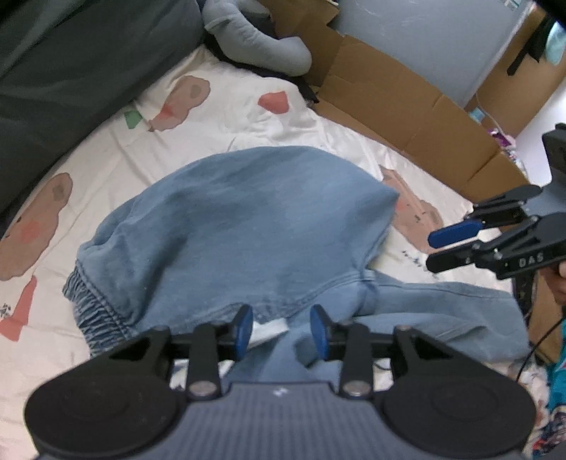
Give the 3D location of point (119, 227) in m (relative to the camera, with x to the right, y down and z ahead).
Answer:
(-0.172, -0.018, 0.236)

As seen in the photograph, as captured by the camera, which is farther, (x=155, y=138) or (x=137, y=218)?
(x=155, y=138)

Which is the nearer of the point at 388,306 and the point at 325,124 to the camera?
the point at 388,306

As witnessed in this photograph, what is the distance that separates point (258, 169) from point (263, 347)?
233 millimetres

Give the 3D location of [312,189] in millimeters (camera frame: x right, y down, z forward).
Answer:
(42, -76, 345)

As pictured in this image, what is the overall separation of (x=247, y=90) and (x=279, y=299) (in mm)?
417

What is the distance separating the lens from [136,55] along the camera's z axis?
32.1 centimetres

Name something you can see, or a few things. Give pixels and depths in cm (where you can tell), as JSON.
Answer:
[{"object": "bear-print sheet", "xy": [247, 117], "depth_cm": 44.6}, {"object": "dark green duvet", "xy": [71, 71]}, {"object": "grey cushion", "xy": [255, 38], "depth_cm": 42.4}, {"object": "light blue denim garment", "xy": [247, 226], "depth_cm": 30.7}, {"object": "white tag", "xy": [272, 329], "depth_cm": 22.7}]

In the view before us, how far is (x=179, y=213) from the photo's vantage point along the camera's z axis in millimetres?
273

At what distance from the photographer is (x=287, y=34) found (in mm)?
560

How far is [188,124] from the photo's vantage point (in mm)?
418

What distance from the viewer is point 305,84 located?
0.602 m

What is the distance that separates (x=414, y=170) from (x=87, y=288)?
71.5 centimetres

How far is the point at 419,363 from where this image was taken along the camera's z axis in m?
0.063

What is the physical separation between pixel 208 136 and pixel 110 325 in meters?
0.343

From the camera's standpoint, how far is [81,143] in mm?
337

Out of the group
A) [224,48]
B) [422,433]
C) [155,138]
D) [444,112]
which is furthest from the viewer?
[444,112]

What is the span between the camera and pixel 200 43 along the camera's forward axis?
429mm
